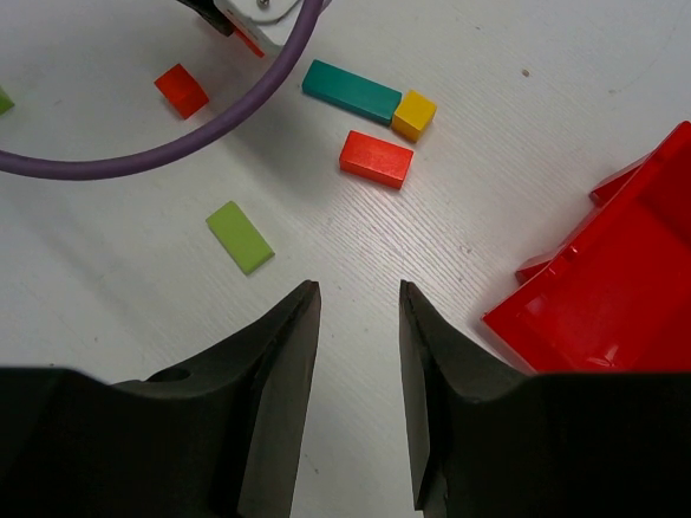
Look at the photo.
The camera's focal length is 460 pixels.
Q: How distant is the short red block seen at (376, 160) from the gripper fingertips in inches? Format: JSON
A: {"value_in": 8.0}
Q: How far must the fingertips go to be at the green bar seen at (328, 83) in inches? Format: JSON
A: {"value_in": 10.0}
Q: What's the spacing between the jaw tips and the red plastic tray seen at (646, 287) in inches? Format: JSON
A: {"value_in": 11.5}
